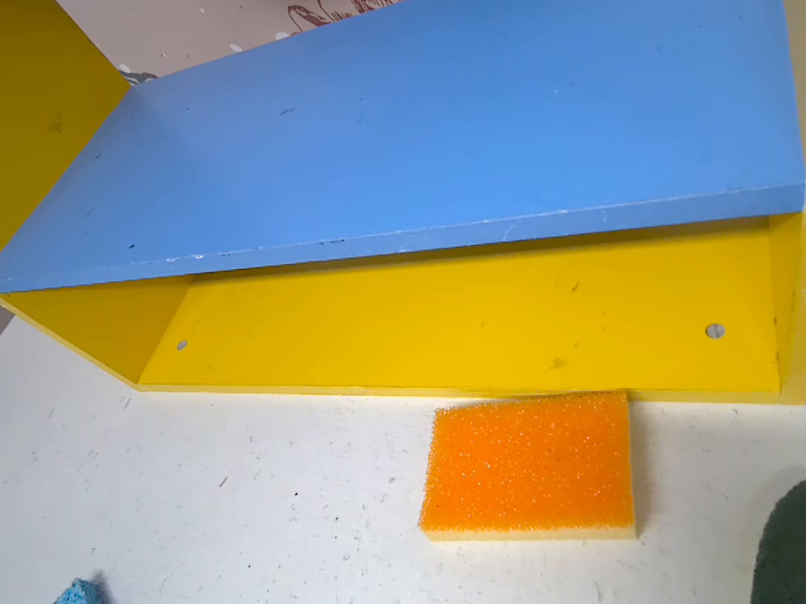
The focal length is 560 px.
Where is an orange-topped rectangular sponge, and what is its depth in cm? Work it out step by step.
Pixel: (528, 464)
Endpoints: (428, 468), (630, 464)
Apparent size = sqrt((630 - 428)^2 + (468 - 464)^2) = 202 px
True size: about 11.2 cm
Distance from the camera = focal length * true size / apparent size = 560 * 11.2 / 202 = 31.0 cm
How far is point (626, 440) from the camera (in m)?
0.290
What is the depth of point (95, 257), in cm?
33.4
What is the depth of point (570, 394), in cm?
32.7
